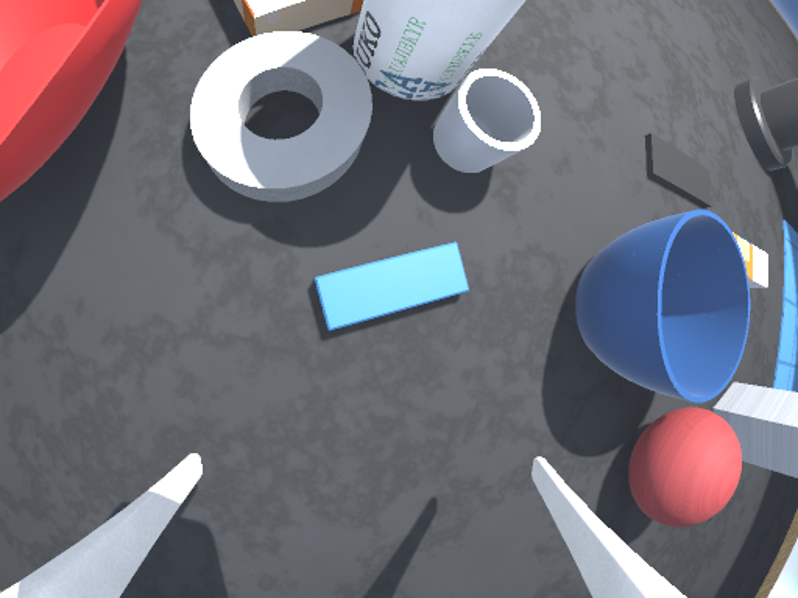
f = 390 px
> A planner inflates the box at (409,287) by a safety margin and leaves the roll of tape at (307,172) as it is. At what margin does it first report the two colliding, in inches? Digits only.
1.3
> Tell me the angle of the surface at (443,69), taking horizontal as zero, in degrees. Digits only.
90
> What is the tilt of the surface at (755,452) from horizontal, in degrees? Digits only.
90
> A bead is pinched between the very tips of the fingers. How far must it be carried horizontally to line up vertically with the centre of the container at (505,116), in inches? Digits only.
5.3
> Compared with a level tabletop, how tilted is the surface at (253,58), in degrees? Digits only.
0
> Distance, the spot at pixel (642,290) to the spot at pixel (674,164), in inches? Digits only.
5.3
